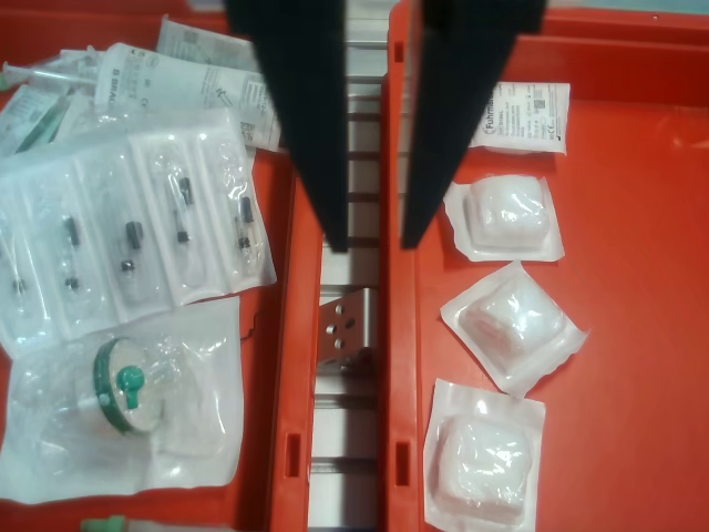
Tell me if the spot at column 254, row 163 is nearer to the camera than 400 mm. no
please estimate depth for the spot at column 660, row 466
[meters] 0.418 m, roughly.
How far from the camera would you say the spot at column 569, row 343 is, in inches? The camera is 17.7 in from the spot at column 569, row 343.
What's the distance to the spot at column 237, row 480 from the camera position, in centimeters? It's about 40.2 cm away.
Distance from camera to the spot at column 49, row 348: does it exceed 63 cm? no
